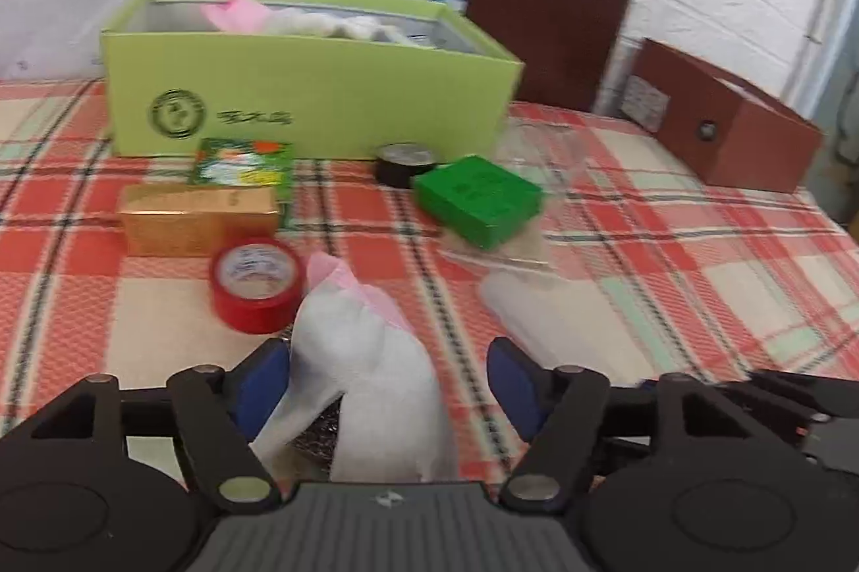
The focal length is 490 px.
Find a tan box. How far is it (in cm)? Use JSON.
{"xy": [170, 220], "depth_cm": 22.4}
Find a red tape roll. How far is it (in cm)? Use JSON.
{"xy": [254, 276], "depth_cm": 22.1}
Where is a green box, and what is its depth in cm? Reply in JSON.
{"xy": [181, 80], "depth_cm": 27.0}
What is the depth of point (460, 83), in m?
0.32
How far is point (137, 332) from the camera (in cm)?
19.8
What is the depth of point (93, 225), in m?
0.24
